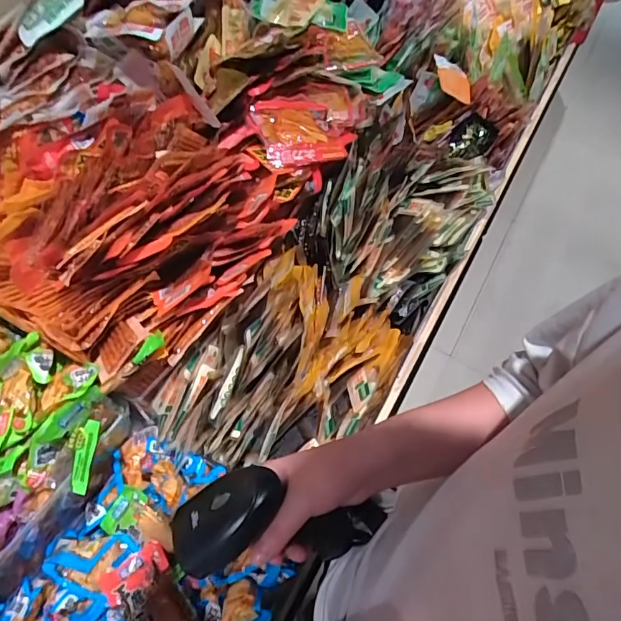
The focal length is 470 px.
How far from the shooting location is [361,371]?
626 mm

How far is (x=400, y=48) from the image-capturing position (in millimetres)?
842

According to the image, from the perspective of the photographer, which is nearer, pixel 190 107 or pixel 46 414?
pixel 46 414

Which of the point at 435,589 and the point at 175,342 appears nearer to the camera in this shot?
the point at 435,589

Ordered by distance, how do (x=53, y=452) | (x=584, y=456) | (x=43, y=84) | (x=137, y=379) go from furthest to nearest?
1. (x=43, y=84)
2. (x=137, y=379)
3. (x=53, y=452)
4. (x=584, y=456)

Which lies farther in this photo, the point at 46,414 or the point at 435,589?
the point at 46,414

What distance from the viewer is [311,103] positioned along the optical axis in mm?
712

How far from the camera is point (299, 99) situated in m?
0.702

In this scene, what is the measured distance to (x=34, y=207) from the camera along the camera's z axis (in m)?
0.487

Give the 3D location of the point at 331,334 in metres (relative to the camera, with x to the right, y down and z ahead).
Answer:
(0.030, 0.033, 0.660)

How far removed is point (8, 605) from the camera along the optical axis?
468 millimetres

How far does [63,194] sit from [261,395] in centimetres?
33.1

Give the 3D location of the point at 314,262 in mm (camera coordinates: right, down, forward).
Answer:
(6, -75, 724)

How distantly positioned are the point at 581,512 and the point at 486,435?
18.6 cm

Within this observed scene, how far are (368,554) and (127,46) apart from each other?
25.54 inches

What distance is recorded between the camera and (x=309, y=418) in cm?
59.8

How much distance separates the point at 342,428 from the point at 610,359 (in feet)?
1.163

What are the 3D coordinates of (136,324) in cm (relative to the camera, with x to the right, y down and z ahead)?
(-19.1, 1.5, 51.4)

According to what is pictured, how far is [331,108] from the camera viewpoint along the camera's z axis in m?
0.706

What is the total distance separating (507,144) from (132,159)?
2.455 ft

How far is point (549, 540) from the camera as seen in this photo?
24.2cm

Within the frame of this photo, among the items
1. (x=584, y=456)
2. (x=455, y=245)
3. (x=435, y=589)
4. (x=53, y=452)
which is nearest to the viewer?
(x=584, y=456)

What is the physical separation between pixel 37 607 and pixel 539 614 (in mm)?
500
